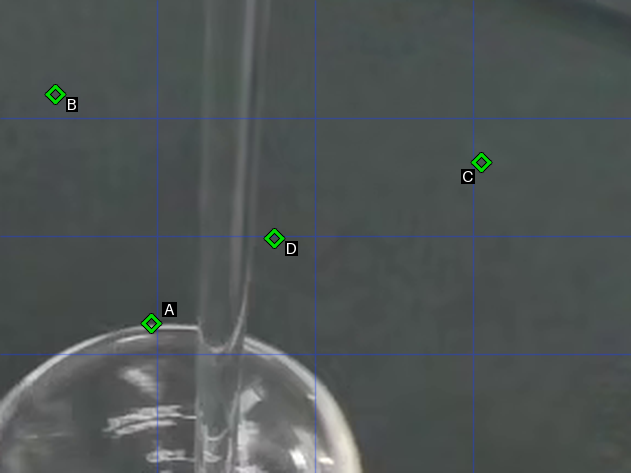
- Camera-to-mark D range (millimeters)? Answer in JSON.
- {"result_mm": 383}
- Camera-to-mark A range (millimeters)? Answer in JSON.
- {"result_mm": 364}
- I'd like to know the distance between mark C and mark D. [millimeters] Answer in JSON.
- {"result_mm": 68}
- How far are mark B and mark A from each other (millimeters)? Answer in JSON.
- {"result_mm": 97}
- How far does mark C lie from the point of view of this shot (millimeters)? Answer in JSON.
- {"result_mm": 404}
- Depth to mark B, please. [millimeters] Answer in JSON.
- {"result_mm": 420}
